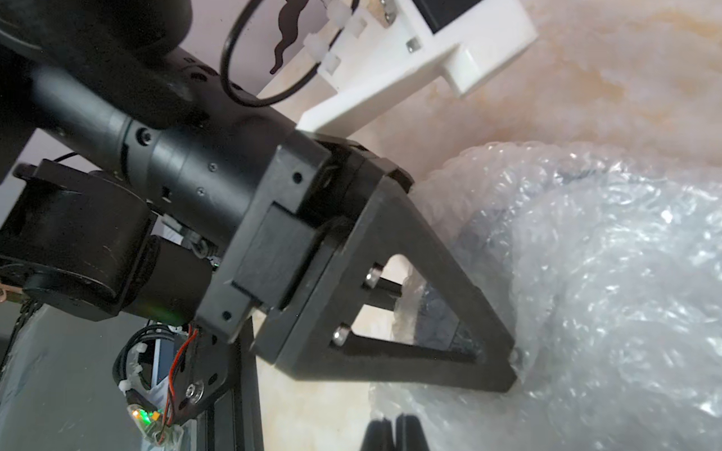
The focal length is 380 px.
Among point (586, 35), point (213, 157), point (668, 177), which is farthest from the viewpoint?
point (586, 35)

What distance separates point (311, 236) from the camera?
11.3 cm

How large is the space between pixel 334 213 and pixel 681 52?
213 millimetres

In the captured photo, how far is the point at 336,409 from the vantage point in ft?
0.772

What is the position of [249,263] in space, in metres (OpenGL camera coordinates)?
(-0.032, -0.010, -0.115)

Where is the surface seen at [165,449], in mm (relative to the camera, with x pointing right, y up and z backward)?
(-155, -168, -319)

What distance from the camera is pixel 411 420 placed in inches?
3.50

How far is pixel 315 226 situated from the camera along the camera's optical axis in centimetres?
11.3

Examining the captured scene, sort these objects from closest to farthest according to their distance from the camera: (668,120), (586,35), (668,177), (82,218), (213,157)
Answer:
1. (668,177)
2. (213,157)
3. (668,120)
4. (586,35)
5. (82,218)

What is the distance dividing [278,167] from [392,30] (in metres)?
0.067

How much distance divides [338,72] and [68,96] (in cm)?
9.4

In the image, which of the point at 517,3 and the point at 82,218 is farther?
the point at 82,218

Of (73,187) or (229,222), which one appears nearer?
(229,222)

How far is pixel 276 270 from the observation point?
11.5 cm

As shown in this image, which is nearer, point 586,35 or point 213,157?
point 213,157

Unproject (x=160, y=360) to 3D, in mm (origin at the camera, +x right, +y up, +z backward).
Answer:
(-186, -119, -375)

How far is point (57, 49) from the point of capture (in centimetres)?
10.3

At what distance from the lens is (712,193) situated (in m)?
0.097

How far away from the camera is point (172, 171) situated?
140 millimetres

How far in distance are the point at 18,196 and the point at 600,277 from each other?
326mm

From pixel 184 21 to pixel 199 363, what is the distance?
274 millimetres

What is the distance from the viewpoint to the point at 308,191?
0.363 feet

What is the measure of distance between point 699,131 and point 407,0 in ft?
0.516
